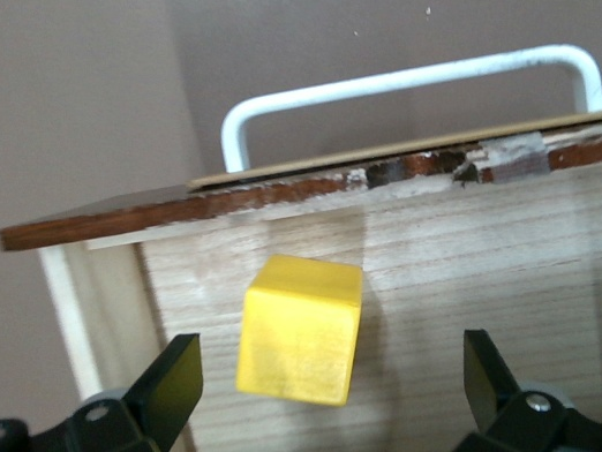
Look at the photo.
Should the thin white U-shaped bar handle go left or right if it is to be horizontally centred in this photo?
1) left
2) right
1)

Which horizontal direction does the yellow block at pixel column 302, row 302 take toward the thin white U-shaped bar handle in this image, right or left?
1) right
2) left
1)

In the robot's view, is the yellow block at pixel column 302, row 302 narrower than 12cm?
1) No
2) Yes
2)

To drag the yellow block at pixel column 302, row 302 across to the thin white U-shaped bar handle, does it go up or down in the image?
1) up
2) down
1)

